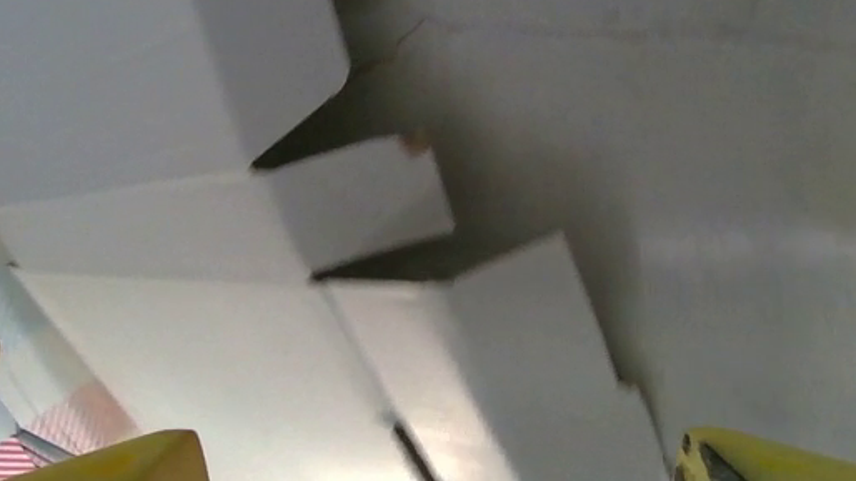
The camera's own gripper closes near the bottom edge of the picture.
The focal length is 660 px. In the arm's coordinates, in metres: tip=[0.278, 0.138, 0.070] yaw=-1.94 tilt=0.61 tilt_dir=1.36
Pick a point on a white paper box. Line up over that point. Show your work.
White paper box: pixel (487, 352)
Where the gripper would land: (604, 259)
Gap right in the picture ≈ -0.013 m
Gap up in the picture ≈ -0.015 m
Picture right, in the arm's axes = (cos(yaw), sin(yaw)) = (cos(-1.94), sin(-1.94)) = (-0.361, -0.933)
Picture up, in the arm's axes = (-sin(yaw), cos(yaw)) = (0.933, -0.361)
Move = gap right · picture right + gap up · picture up = -0.013 · (-0.361, -0.933) + (-0.015) · (0.933, -0.361) = (-0.009, 0.018) m
New position = tip + move = (0.278, 0.138) + (-0.009, 0.018) = (0.269, 0.156) m
Distance to move = √((-0.009)² + 0.018²) = 0.02012 m
Lined up before moving (within 0.02 m)? 0.02012 ≥ 0.02, so no
